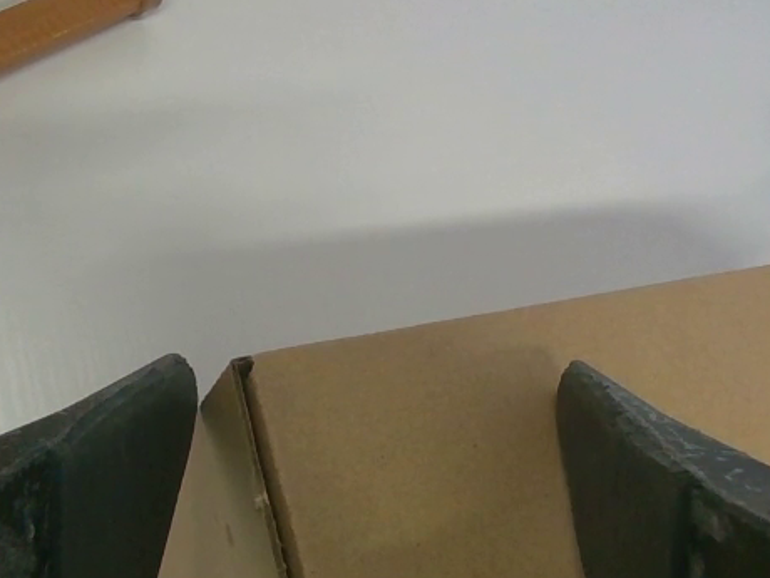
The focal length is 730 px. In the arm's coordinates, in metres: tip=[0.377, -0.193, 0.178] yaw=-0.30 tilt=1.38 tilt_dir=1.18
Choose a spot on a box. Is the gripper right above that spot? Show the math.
Box: pixel (370, 550)
Where the gripper would land: (371, 370)
Error right in the image ≈ -0.009 m
Error up in the image ≈ -0.037 m
Image right, in the arm's axes = (cos(yaw), sin(yaw)) = (cos(-0.30), sin(-0.30)) = (0.955, -0.296)
Image up, in the arm's axes = (-sin(yaw), cos(yaw)) = (0.296, 0.955)
Move = error right × image right + error up × image up = -0.009 × (0.955, -0.296) + (-0.037) × (0.296, 0.955) = (-0.020, -0.033) m
Goal = tip + move = (0.377, -0.193) + (-0.020, -0.033) = (0.357, -0.226) m
Length of the move = √((-0.020)² + (-0.033)²) = 0.039 m
Lined up (within 0.02 m)? 0.039 ≥ 0.02, so no
